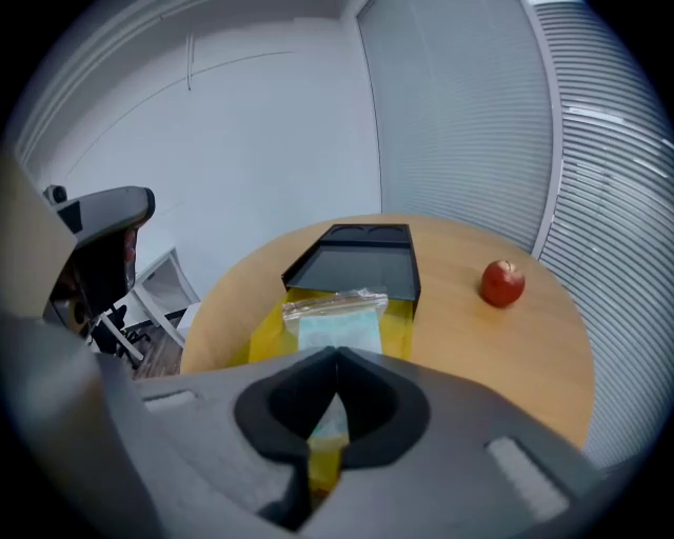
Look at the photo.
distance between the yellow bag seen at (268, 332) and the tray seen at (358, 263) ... 18.8 cm
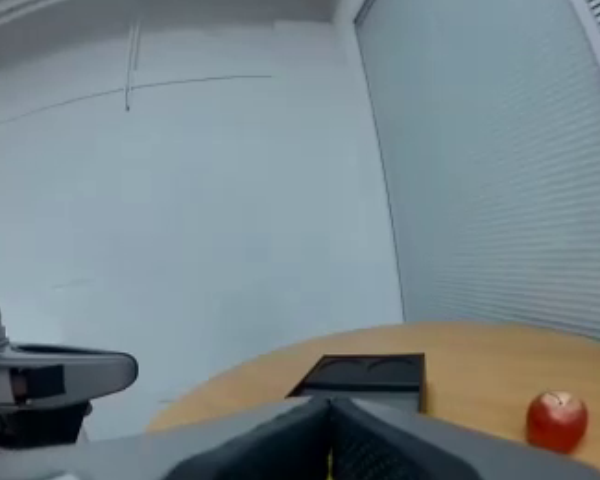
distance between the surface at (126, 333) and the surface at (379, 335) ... 134.8 cm
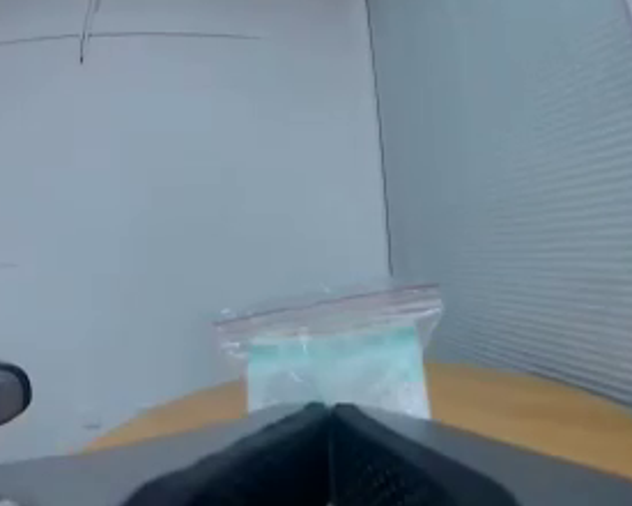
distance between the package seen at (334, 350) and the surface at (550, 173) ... 83.0 cm
